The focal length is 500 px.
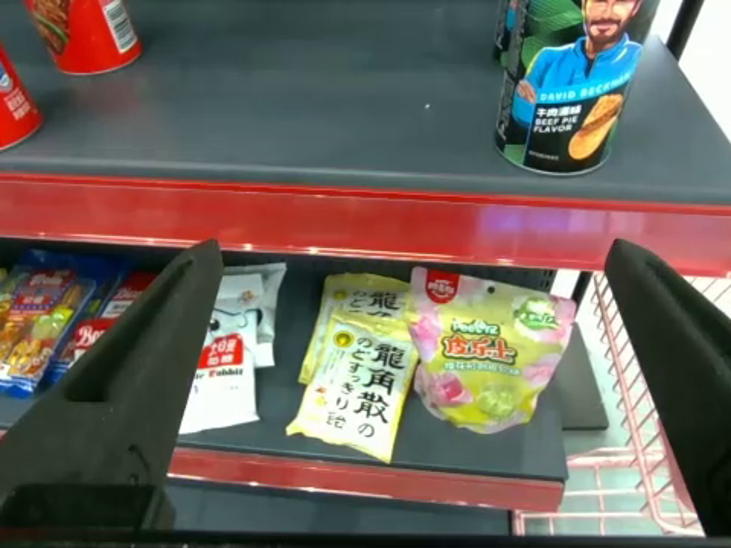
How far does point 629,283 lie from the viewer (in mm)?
114

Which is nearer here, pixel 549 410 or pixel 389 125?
pixel 389 125

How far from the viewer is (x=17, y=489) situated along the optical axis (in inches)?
2.50

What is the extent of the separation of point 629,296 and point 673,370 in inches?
0.91

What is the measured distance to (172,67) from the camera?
1.280ft

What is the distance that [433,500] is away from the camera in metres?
0.601

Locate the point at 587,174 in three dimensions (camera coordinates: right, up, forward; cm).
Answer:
(12.1, 5.5, 27.2)

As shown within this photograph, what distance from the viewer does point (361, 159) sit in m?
0.289

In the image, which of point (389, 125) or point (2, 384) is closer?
point (389, 125)

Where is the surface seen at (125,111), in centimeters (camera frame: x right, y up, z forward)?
(-16.5, 11.1, 34.2)

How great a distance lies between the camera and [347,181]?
0.279 m

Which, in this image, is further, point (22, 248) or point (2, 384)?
point (22, 248)

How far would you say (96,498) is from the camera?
0.211 ft

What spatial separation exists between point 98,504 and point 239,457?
59.4 centimetres

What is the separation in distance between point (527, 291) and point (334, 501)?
25.16 inches

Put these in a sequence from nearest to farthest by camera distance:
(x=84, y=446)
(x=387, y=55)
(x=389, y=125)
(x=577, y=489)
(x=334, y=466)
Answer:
1. (x=84, y=446)
2. (x=389, y=125)
3. (x=387, y=55)
4. (x=334, y=466)
5. (x=577, y=489)

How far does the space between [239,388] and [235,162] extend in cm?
41.3

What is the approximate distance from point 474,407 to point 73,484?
0.555 meters

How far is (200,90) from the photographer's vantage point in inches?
14.23

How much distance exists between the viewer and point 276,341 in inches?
27.85

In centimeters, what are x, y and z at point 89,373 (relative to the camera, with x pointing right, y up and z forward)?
(-4.6, -1.7, 8.3)

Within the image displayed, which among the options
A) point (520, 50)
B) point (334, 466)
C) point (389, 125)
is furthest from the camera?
point (334, 466)

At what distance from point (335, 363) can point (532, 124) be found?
456mm
